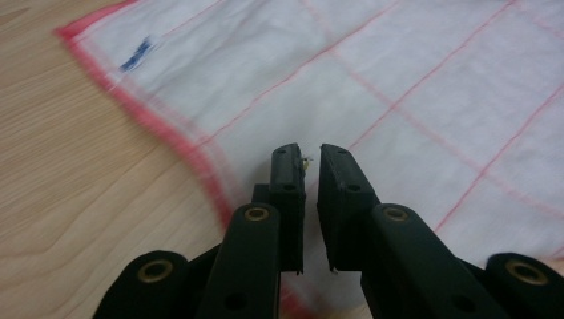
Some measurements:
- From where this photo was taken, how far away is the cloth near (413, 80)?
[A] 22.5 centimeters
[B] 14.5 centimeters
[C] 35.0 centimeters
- B
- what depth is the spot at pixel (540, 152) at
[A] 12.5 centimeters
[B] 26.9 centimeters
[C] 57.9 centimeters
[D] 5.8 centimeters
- A
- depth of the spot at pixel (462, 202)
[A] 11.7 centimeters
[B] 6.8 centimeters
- A
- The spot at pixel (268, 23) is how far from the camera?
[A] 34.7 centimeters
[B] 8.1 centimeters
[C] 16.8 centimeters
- C
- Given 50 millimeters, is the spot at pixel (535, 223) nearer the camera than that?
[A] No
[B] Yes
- A
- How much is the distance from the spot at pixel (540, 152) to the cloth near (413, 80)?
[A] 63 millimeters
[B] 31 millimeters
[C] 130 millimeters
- A
